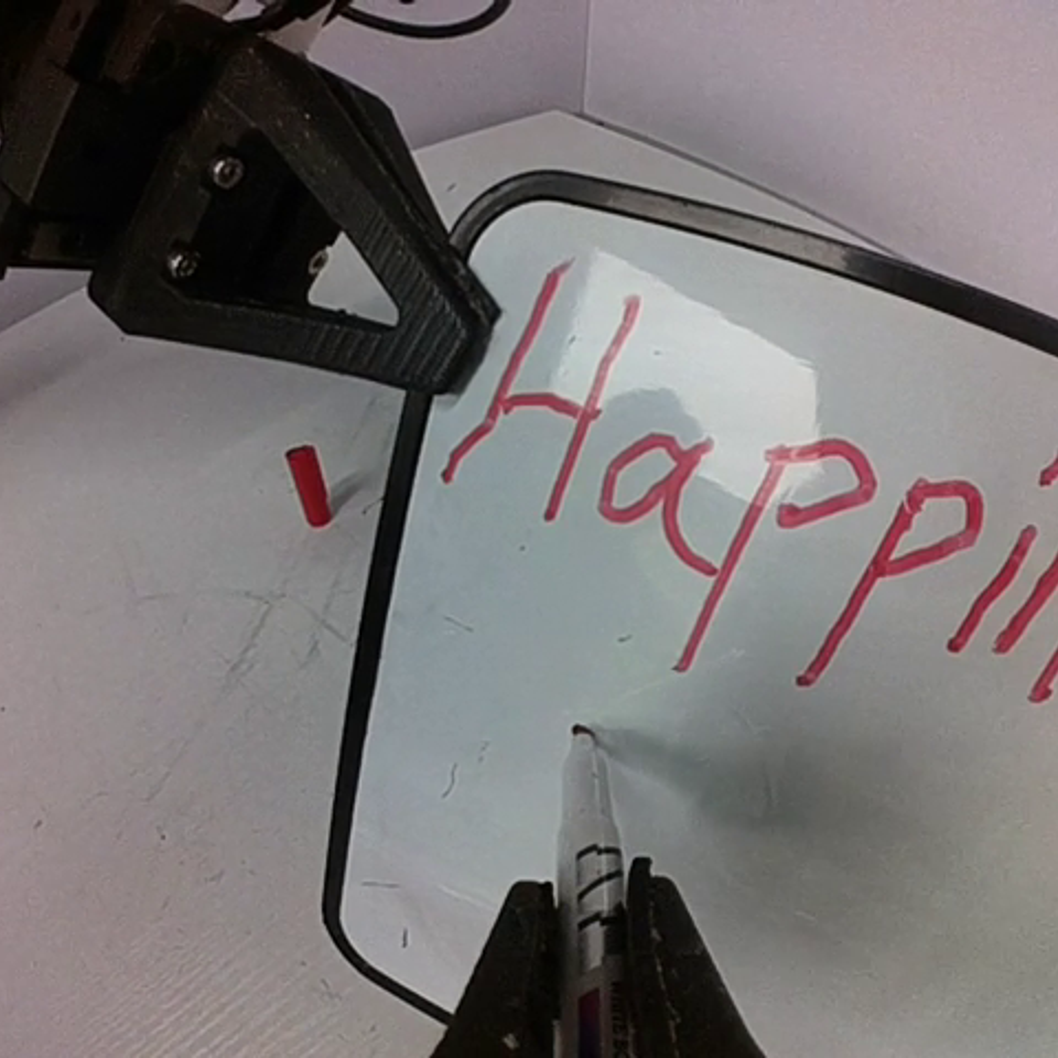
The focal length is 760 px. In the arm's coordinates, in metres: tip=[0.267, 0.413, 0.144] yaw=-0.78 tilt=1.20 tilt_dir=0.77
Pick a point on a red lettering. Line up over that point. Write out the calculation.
Red lettering: at (884, 563)
Where the gripper would land: (570, 1015)
Offset right in the image ≈ 0.046 m
Offset up in the image ≈ 0.050 m
Image right, in the arm's axes = (cos(yaw), sin(yaw)) = (cos(-0.78), sin(-0.78)) = (0.711, -0.703)
Image up, in the arm's axes = (-sin(yaw), cos(yaw)) = (0.703, 0.711)
Move = offset right * image right + offset up * image up = 0.046 * (0.711, -0.703) + 0.050 * (0.703, 0.711) = (0.068, 0.003) m
Goal = tip + move = (0.267, 0.413) + (0.068, 0.003) = (0.335, 0.416) m
Length of the move = sqrt(0.068^2 + 0.003^2) = 0.068 m
Lined up before the move (within 0.02 m)? 0.068 >= 0.02, so no
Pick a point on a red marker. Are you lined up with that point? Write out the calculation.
Red marker: at (307, 474)
Where the gripper would land: (570, 1015)
Offset right in the image ≈ -0.113 m
Offset up in the image ≈ 0.195 m
Image right, in the arm's axes = (cos(yaw), sin(yaw)) = (cos(-0.78), sin(-0.78)) = (0.711, -0.703)
Image up, in the arm's axes = (-sin(yaw), cos(yaw)) = (0.703, 0.711)
Move = offset right * image right + offset up * image up = -0.113 * (0.711, -0.703) + 0.195 * (0.703, 0.711) = (0.057, 0.218) m
Goal = tip + move = (0.267, 0.413) + (0.057, 0.218) = (0.324, 0.631) m
Length of the move = sqrt(0.057^2 + 0.218^2) = 0.225 m
Lined up (within 0.02 m)? 0.225 >= 0.02, so no
